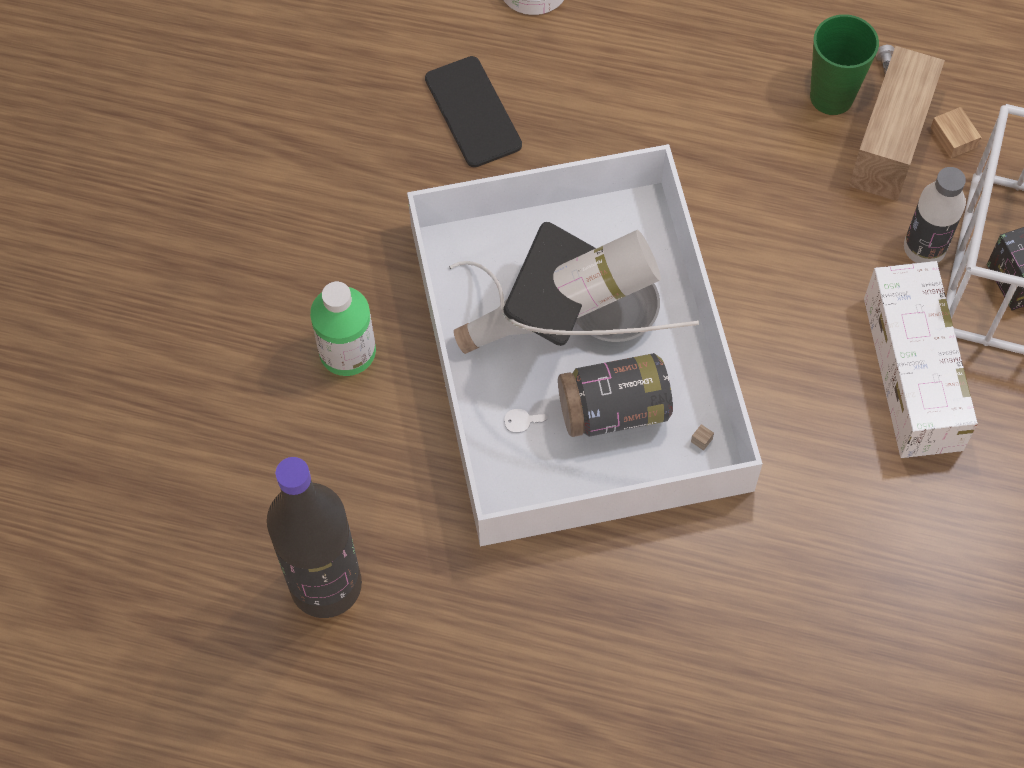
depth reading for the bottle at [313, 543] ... 1.74 meters
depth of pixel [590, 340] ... 2.05 meters
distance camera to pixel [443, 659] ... 1.90 meters
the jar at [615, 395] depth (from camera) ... 1.94 meters
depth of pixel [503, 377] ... 2.03 meters
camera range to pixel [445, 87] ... 2.19 meters
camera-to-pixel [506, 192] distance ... 2.09 meters
